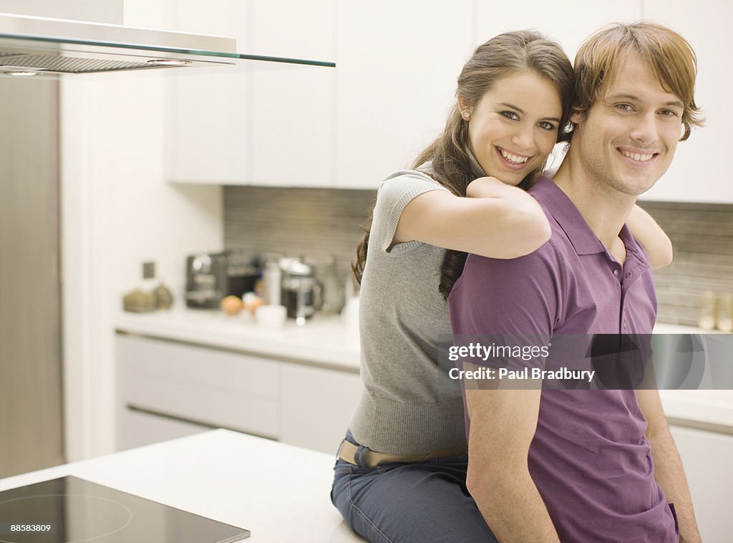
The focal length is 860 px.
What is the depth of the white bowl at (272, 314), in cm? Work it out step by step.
Opposite edges: (254, 316), (286, 316)
Physical size ≈ 12.5 cm
Apparent size = 286 - 254 = 32 px
Distance = focal length * physical size / apparent size = 860 * 12.5 / 32 = 335.9 cm
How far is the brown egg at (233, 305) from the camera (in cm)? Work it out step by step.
Opposite edges: (220, 305), (243, 305)
Physical size ≈ 9.5 cm
Apparent size = 243 - 220 = 23 px
Distance = focal length * physical size / apparent size = 860 * 9.5 / 23 = 355.2 cm
